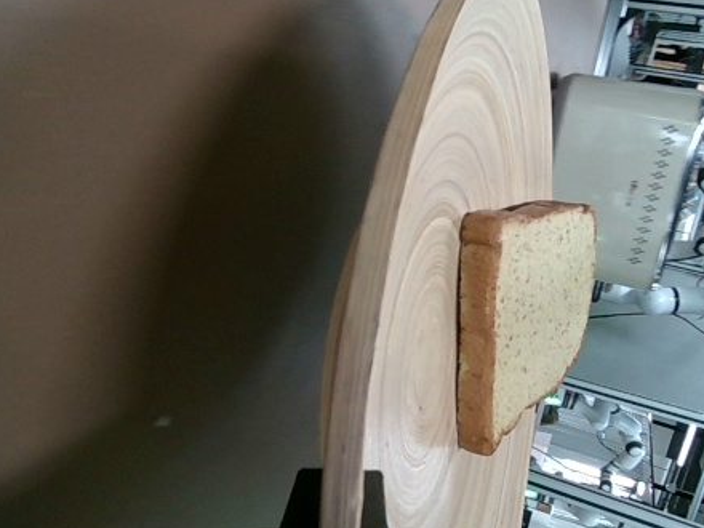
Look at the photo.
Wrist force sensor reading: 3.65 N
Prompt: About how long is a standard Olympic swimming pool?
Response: 50 metres

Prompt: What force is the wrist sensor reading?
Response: The wrist force sensor reads 3.65 N.

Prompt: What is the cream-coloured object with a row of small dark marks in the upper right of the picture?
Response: A toaster

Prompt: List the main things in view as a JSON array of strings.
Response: ["slice of bread", "wooden board or plate", "toaster", "white robot arms", "black gripper fingers", "table surface"]

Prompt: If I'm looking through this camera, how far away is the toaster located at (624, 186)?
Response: 68.6 centimeters

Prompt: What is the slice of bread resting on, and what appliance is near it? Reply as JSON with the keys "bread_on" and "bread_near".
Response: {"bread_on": "round wooden board or plate", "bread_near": "cream-coloured toaster"}

